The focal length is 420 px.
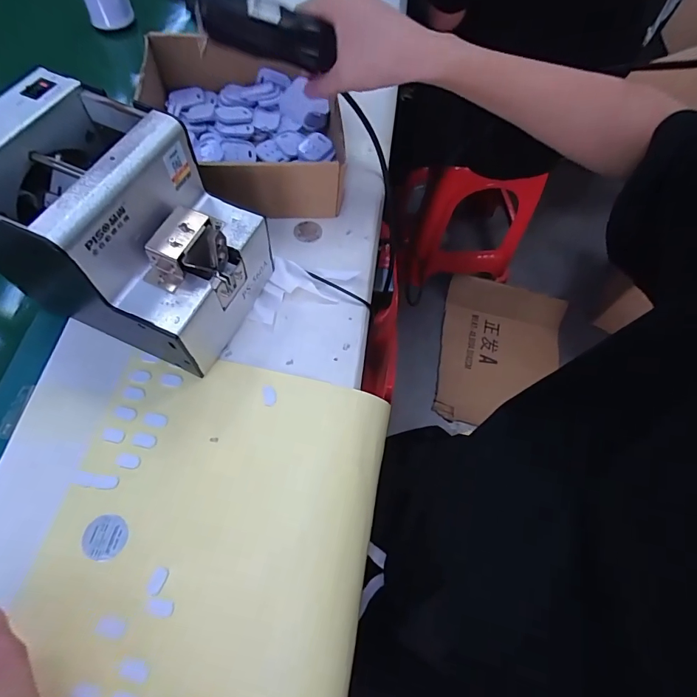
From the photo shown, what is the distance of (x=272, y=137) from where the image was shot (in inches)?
19.00

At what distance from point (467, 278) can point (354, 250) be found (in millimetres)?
946

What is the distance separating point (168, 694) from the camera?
26.3cm

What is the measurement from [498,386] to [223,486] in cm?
103.5

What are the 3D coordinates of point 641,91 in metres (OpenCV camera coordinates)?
(0.245, -0.215, 0.349)

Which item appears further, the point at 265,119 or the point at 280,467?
the point at 265,119

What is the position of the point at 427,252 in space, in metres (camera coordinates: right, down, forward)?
(0.238, -0.289, 1.248)

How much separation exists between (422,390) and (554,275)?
67.4 cm

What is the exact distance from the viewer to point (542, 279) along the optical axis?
144.3 cm

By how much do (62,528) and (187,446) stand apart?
9.7 cm

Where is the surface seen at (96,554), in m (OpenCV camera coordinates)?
(-0.176, 0.144, 0.291)

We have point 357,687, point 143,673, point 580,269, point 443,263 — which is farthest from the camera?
point 580,269

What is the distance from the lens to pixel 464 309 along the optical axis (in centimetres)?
131.1

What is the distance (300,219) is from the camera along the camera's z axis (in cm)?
44.3

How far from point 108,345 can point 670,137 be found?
50.2 centimetres

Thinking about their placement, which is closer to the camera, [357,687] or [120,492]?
[120,492]

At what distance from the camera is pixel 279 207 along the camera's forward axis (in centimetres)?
42.6

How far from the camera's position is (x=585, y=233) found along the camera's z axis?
135.2 centimetres

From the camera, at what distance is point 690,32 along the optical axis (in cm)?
118.7

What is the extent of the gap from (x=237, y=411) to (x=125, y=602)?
0.147 meters

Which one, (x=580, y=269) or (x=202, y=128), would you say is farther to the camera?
(x=580, y=269)

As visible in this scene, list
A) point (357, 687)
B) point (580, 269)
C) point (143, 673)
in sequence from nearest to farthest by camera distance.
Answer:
point (143, 673), point (357, 687), point (580, 269)

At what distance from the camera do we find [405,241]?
1.209 metres
